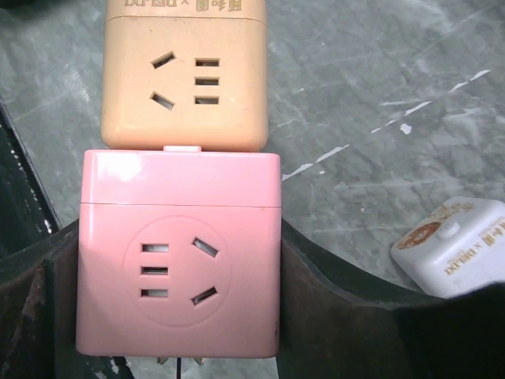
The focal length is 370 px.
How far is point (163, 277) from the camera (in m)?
0.105
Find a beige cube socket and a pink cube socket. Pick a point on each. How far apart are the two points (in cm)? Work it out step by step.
Beige cube socket: pixel (185, 49), depth ≈ 12.2 cm
Pink cube socket: pixel (180, 253), depth ≈ 10.6 cm
Gap across the image ≈ 6.3 cm
Depth gap = 12.2 − 10.6 = 1.6 cm
Total distance = √(gap across the image² + depth gap²) = √(6.3² + 1.6²) = 6.5 cm
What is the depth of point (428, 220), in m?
0.233
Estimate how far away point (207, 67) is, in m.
0.121
